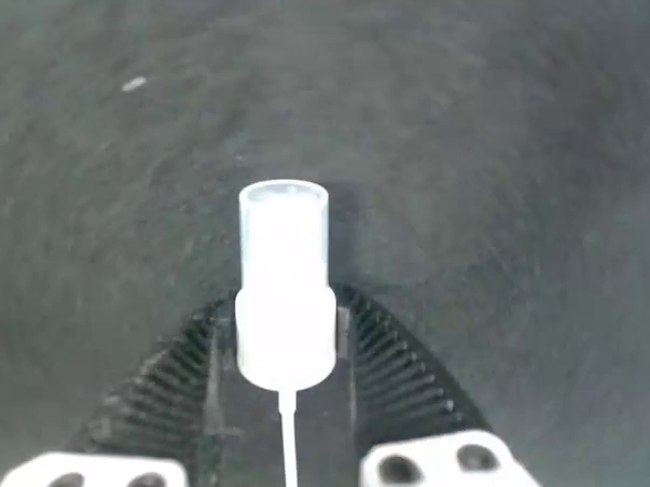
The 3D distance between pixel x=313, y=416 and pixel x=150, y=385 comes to 6.3 centimeters.
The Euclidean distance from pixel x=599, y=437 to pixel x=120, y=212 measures 16.8 centimeters.
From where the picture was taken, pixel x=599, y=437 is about 16.9 centimeters away.
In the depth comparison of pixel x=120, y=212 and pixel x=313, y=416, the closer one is pixel x=120, y=212.
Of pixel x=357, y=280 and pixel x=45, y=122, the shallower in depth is pixel x=45, y=122.
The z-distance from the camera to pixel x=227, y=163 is 10.4 centimeters.
